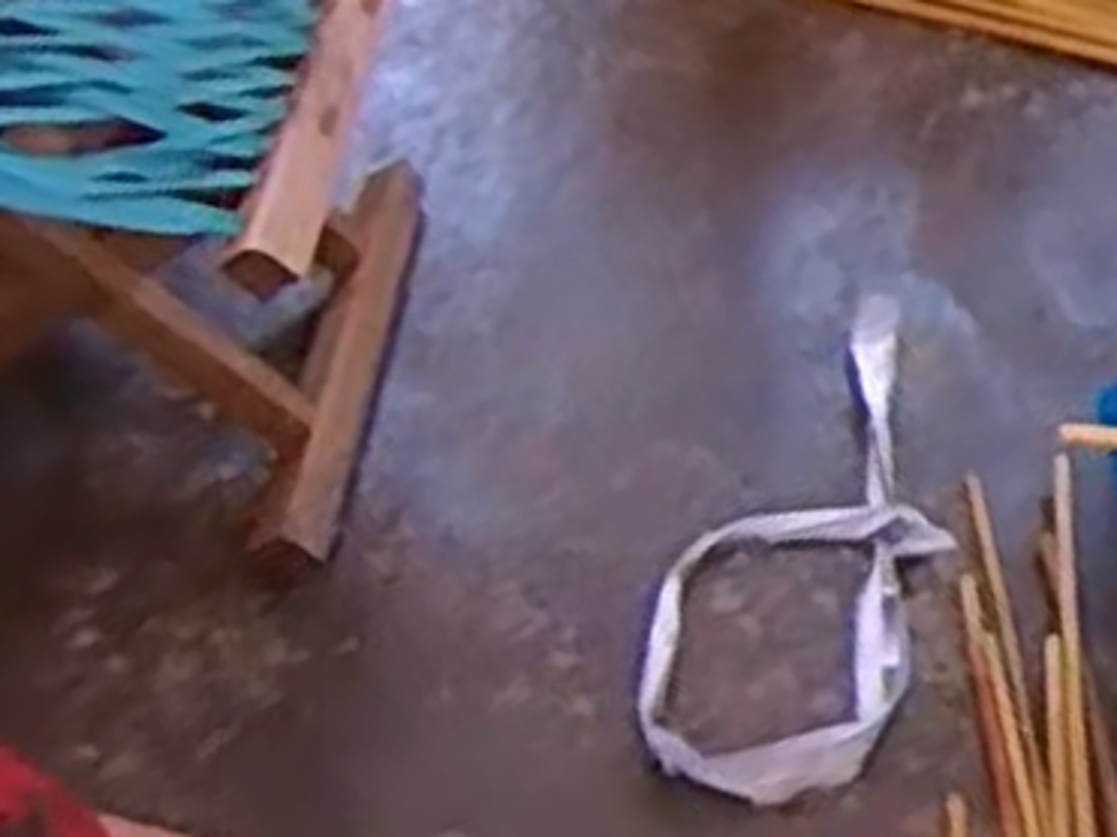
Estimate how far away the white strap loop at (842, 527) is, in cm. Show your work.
Edges: (897, 308), (646, 749)
Physical size ≈ 27.5 cm
Size in the image = √((897 − 646)² + (749 − 308)²) = 507 px
Focal length ≈ 2120 px
Depth = focal length × physical size ÷ size in the image = 2120 × 27.5 ÷ 507 = 115.0 cm
